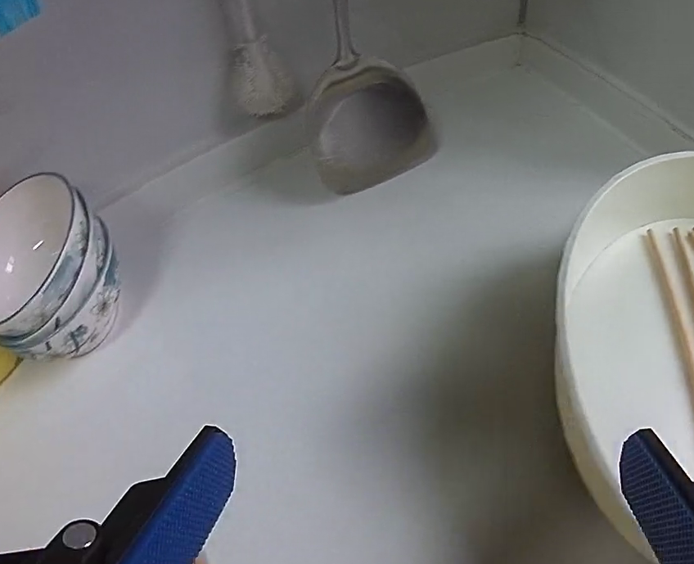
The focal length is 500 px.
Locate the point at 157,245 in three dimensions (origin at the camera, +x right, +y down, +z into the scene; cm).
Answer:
(-15.8, -3.0, 39.5)

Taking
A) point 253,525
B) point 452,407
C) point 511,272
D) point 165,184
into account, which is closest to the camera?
point 253,525

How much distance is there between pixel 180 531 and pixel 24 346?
27.0 centimetres

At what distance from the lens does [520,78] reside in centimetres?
46.6

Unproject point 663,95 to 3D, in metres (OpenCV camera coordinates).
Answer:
(0.265, -0.165, 0.347)

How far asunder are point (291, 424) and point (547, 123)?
0.34m

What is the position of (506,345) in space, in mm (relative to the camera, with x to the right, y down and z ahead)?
(100, 40, 301)

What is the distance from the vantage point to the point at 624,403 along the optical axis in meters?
0.24

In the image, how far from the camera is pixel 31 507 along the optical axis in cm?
27.8

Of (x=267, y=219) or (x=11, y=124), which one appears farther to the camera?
(x=267, y=219)

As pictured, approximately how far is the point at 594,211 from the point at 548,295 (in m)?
0.08

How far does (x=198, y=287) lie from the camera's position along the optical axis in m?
0.36

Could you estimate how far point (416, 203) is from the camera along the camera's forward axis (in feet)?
1.25

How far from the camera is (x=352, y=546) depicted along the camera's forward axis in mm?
246

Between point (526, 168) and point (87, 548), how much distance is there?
1.311ft

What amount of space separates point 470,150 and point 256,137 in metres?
0.18

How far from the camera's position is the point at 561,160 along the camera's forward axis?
1.278 feet

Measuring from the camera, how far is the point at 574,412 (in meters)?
0.19

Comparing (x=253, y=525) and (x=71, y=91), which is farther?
(x=71, y=91)

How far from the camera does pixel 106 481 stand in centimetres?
28.5

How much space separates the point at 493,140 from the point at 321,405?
27.0 cm

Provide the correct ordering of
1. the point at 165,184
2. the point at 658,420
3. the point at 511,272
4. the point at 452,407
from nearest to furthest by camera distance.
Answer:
the point at 658,420, the point at 452,407, the point at 511,272, the point at 165,184

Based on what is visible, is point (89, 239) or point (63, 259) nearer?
point (63, 259)
